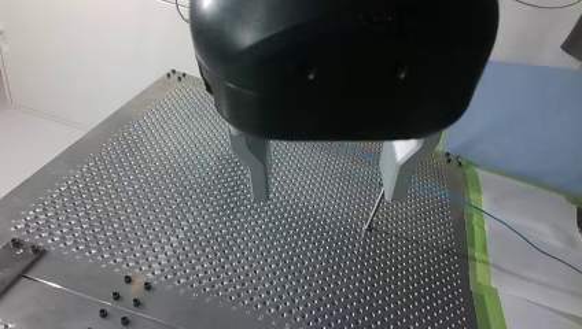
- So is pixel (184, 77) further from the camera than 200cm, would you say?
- no
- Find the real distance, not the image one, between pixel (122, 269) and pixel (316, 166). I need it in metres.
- about 0.471m
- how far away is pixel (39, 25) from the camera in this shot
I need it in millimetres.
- about 1715mm
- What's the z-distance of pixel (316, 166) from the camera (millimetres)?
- about 937mm
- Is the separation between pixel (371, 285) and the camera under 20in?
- no
